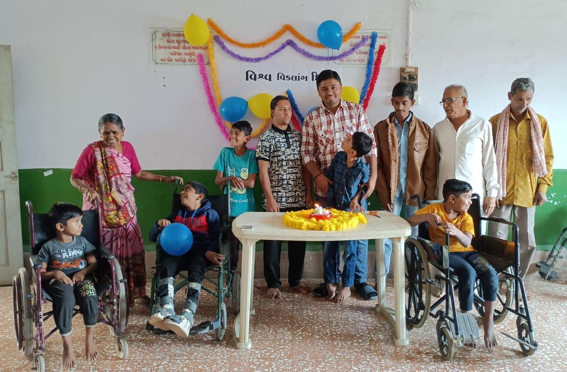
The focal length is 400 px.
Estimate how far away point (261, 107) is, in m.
3.533
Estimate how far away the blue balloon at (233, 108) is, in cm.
349.4
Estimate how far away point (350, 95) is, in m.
3.576
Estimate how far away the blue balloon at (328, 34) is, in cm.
343.6
